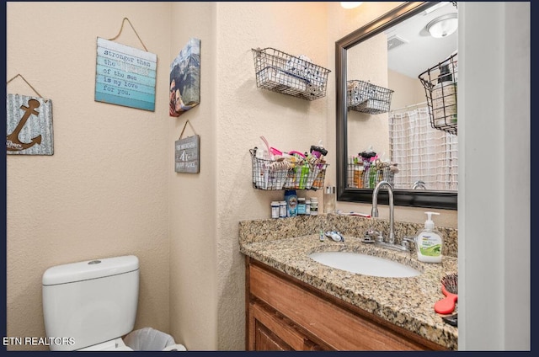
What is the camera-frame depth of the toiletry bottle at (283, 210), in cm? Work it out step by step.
Edges: (283, 200), (283, 218)
Real size parallel to the image plane ~ 8.3 cm
Size in the image = 218 - 200 = 18 px
Focal length ~ 260 px
Depth = focal length * real size / size in the image = 260 * 8.3 / 18 = 119.9 cm
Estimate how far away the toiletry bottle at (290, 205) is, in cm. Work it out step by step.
Edges: (289, 189), (292, 216)
Real size parallel to the image plane ~ 13.5 cm
Size in the image = sqrt((292 - 289)**2 + (216 - 189)**2) = 27 px
Depth = focal length * real size / size in the image = 260 * 13.5 / 27 = 130.0 cm
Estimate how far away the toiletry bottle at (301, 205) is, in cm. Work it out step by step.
Edges: (301, 197), (301, 214)
Real size parallel to the image plane ~ 8.8 cm
Size in the image = 214 - 197 = 17 px
Depth = focal length * real size / size in the image = 260 * 8.8 / 17 = 134.6 cm
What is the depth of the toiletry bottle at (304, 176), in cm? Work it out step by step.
Edges: (305, 163), (302, 189)
Real size parallel to the image plane ~ 12.3 cm
Size in the image = sqrt((305 - 302)**2 + (189 - 163)**2) = 26 px
Depth = focal length * real size / size in the image = 260 * 12.3 / 26 = 123.0 cm
